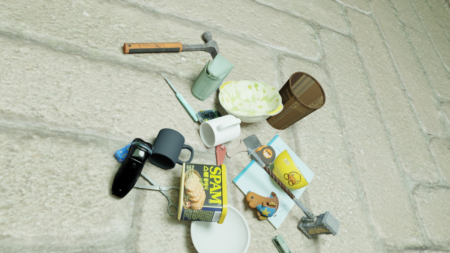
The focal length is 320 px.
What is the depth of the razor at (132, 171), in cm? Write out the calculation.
Edges: (145, 141), (117, 196)
Real span across the line of sight ≈ 14.4 cm
Span in the image = √((145 - 117)² + (196 - 141)²) = 62 px
Distance = focal length × real span / span in the image = 320 × 14.4 / 62 = 74.3 cm
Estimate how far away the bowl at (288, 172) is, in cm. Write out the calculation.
Edges: (277, 155), (300, 188)
Real span across the line of sight ≈ 11.4 cm
Span in the image = √((300 - 277)² + (188 - 155)²) = 40 px
Distance = focal length × real span / span in the image = 320 × 11.4 / 40 = 91.2 cm
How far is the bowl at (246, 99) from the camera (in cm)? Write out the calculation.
Edges: (219, 102), (282, 102)
Real span across the line of sight ≈ 19.2 cm
Span in the image = 282 - 219 = 63 px
Distance = focal length × real span / span in the image = 320 × 19.2 / 63 = 97.5 cm
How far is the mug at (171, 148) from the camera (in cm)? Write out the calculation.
Edges: (148, 158), (192, 157)
Real span across the line of sight ≈ 11.1 cm
Span in the image = √((192 - 148)² + (158 - 157)²) = 44 px
Distance = focal length × real span / span in the image = 320 × 11.1 / 44 = 80.7 cm
